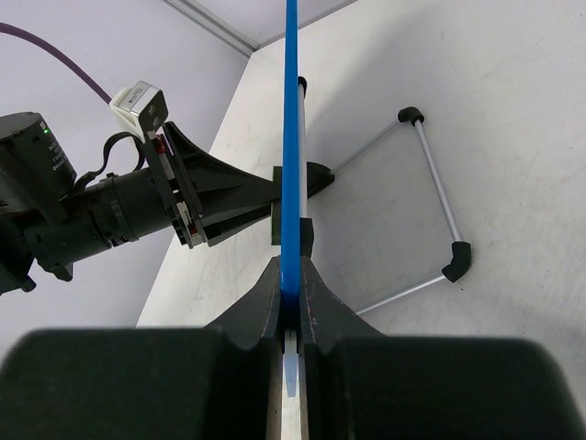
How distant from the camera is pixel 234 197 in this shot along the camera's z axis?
0.310m

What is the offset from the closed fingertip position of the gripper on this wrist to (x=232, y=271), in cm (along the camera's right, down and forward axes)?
(-8.2, 4.6, 33.3)

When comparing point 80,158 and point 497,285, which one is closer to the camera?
point 497,285

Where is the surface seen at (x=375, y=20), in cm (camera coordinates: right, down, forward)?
(9.4, -23.5, 40.8)

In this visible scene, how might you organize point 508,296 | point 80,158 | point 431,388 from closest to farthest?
point 431,388 < point 508,296 < point 80,158

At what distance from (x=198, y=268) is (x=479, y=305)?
18.17 inches

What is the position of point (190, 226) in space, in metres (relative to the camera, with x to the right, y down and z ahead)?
(-0.089, 0.002, 0.307)

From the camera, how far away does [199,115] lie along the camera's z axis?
0.777 metres

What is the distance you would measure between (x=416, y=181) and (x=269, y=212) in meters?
0.140

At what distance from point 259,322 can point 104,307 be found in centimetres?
81.2

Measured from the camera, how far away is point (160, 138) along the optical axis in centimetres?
30.5

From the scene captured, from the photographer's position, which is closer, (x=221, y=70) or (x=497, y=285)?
(x=497, y=285)

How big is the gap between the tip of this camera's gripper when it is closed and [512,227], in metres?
0.143

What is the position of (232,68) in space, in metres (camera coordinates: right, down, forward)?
(-0.137, -0.347, 0.788)

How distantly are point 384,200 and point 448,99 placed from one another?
0.093m

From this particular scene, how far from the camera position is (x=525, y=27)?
0.247 meters

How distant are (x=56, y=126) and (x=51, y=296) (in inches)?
13.24

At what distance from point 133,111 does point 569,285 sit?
34.3 centimetres

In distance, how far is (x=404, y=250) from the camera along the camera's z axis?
264 millimetres

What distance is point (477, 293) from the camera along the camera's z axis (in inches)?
8.32

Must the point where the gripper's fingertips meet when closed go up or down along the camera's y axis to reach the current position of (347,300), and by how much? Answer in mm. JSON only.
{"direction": "down", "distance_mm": 44}

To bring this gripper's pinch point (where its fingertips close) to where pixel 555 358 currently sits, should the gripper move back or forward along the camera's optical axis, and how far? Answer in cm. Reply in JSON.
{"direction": "forward", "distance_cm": 2.2}

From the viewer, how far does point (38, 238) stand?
276 millimetres

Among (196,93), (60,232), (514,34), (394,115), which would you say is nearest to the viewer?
(514,34)

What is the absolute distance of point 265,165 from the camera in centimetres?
50.6

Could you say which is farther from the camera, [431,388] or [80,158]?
[80,158]

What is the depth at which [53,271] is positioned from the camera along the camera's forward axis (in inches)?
11.42
